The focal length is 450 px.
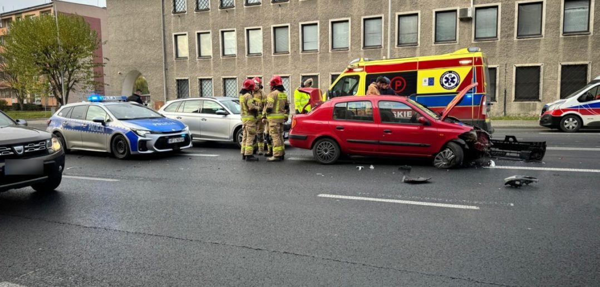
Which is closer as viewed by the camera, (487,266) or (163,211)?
(487,266)

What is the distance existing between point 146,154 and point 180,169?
271 cm

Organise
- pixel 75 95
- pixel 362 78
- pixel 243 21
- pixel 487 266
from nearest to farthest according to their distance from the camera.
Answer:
pixel 487 266 < pixel 362 78 < pixel 243 21 < pixel 75 95

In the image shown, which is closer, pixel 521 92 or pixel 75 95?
pixel 521 92

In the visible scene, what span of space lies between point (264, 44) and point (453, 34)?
11707 mm

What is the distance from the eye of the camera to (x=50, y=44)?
3366cm

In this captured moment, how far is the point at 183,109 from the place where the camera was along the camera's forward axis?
45.2 ft

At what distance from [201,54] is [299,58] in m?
7.67

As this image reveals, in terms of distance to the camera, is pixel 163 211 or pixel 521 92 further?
pixel 521 92

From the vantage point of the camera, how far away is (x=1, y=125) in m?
6.75

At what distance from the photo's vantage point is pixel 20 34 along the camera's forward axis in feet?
111

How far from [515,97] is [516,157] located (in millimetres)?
16285

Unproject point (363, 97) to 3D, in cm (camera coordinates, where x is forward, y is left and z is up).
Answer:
(959, -134, 98)

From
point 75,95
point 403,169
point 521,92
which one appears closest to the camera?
point 403,169

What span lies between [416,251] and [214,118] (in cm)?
970

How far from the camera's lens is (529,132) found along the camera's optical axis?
16438 mm

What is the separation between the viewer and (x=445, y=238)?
15.3 ft

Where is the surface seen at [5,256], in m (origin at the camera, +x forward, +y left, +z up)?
(4.37, 2.83, -1.09)

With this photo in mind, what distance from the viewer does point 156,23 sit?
32938 mm

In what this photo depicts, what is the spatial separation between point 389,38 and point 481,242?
20891mm

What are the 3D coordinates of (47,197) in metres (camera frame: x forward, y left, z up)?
(6.91, 3.84, -0.82)

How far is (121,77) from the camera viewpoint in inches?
1373

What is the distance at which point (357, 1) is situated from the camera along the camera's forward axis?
87.5ft
